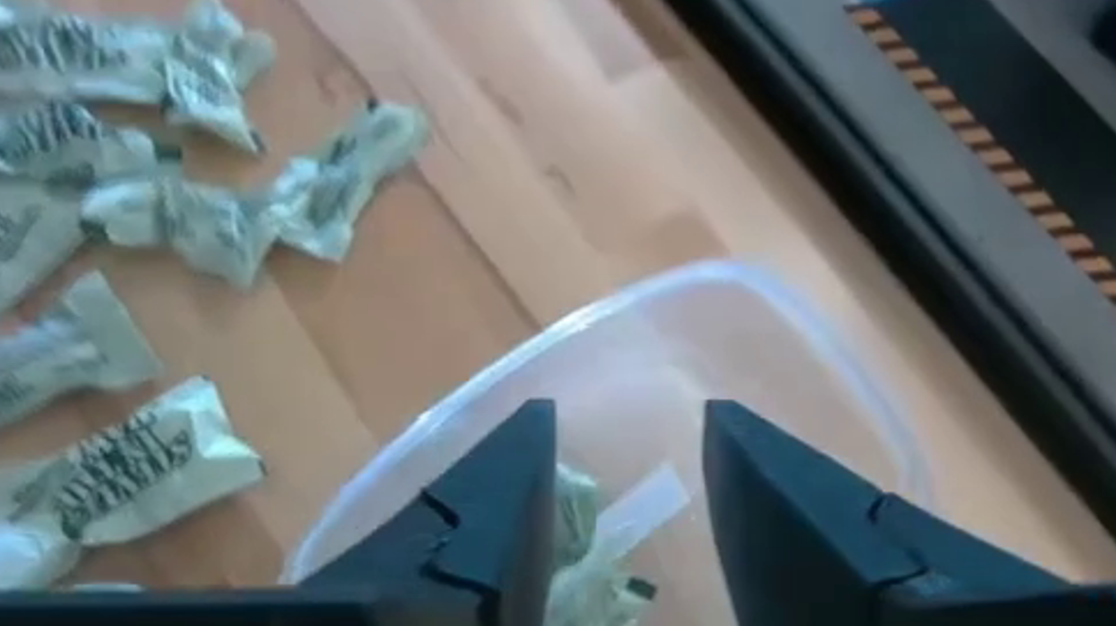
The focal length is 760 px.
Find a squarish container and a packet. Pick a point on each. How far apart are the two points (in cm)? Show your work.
Squarish container: pixel (705, 331), depth: about 23.3 cm
Packet: pixel (58, 504), depth: about 15.7 cm
Offset in the image plane: about 15.3 cm
Depth offset = 23.3 - 15.7 = 7.6 cm
Total distance = sqrt(offset in the image plane^2 + depth offset^2) = sqrt(15.3^2 + 7.6^2) = 17.1 cm
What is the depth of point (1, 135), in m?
0.185
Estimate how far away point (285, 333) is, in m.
0.194
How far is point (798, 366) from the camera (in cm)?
23.9
